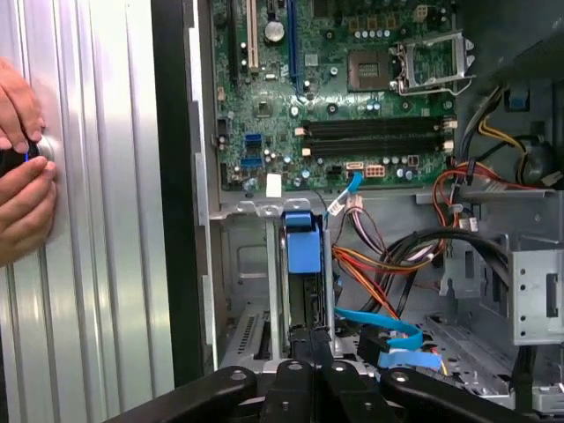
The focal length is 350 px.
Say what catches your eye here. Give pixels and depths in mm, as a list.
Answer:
- disk (300,246): 225 mm

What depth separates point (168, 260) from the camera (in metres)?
0.210

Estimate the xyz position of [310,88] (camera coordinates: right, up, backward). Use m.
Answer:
(0.029, 0.130, -0.355)

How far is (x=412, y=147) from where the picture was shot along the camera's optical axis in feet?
1.149

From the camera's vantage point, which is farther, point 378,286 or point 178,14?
point 378,286

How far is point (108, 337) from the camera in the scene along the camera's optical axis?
39.2 cm

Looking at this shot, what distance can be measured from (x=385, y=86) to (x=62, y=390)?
489 millimetres

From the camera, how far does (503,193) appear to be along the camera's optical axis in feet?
0.881

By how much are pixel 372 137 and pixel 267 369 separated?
0.239 meters

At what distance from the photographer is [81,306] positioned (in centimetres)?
39.3

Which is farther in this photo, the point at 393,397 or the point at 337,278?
the point at 337,278

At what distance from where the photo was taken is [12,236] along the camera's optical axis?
14.01 inches

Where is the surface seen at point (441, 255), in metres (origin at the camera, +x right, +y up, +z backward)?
(0.161, -0.040, -0.350)

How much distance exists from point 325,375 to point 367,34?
33.8 cm

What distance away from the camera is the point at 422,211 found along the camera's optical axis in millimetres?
370

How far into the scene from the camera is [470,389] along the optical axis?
0.234 meters

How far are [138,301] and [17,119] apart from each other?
226mm

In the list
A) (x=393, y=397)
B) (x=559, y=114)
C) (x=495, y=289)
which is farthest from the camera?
(x=559, y=114)
